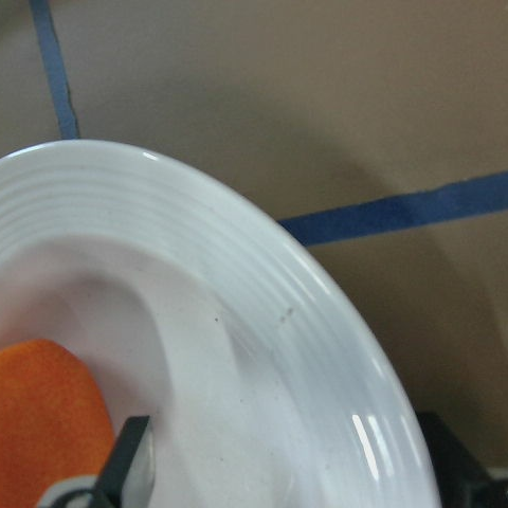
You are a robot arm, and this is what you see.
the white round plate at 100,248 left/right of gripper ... left
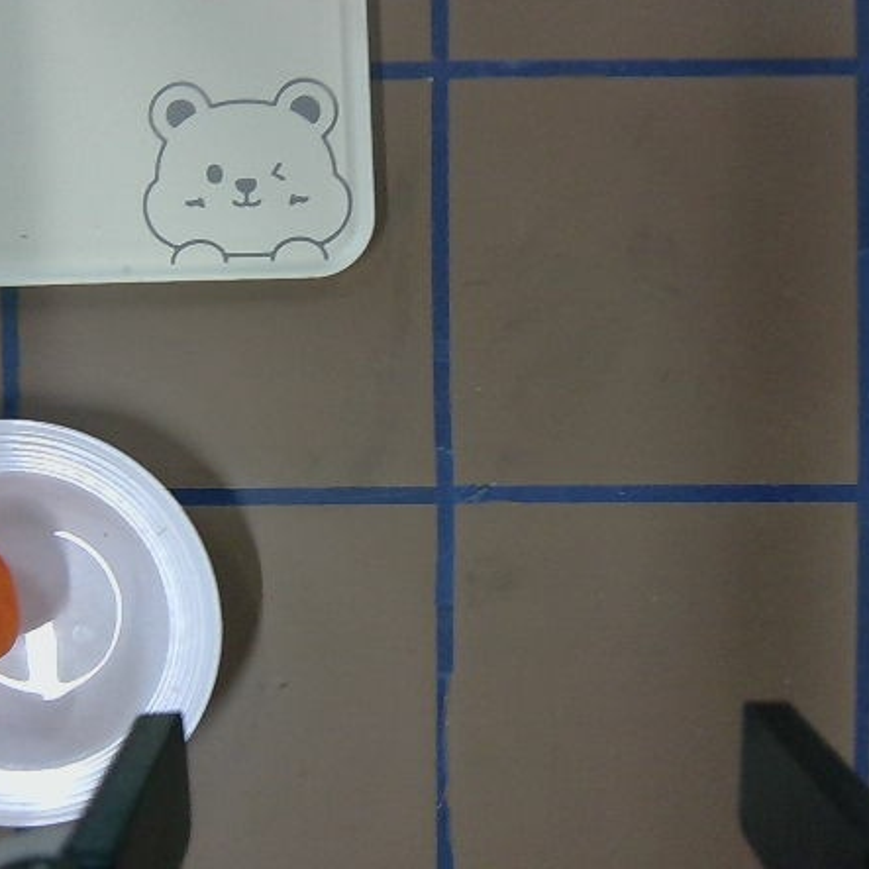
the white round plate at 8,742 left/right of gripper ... left
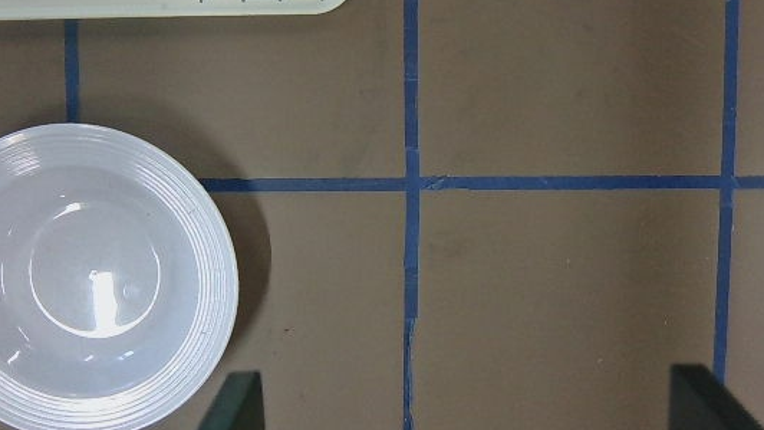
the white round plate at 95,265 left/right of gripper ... left
